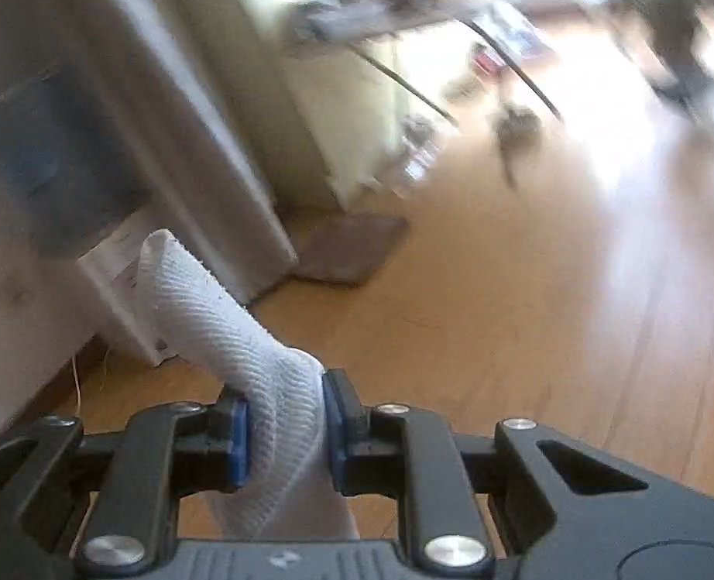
<question>Give the depth of the spot at column 623, row 411 relative to the camera. Report lengths in cm. No need to be exact.</question>
<answer>85</answer>
<question>Give the depth of the spot at column 502, row 369 relative to the camera. Report lengths in cm. No need to be exact.</question>
<answer>102</answer>
<question>Give the depth of the spot at column 509, row 506 relative to the camera. Report lengths in cm. No need to be exact.</question>
<answer>8</answer>
<question>Give the depth of the spot at column 300, row 451 relative to the camera. Report lengths in cm. No need to be exact.</question>
<answer>11</answer>
<question>Give the depth of the spot at column 444, row 348 relative to the camera. Report lengths in cm. No need to be exact.</question>
<answer>111</answer>
<question>Give the depth of the spot at column 610, row 272 relative to the camera. Report lengths in cm. No need to be exact.</question>
<answer>109</answer>
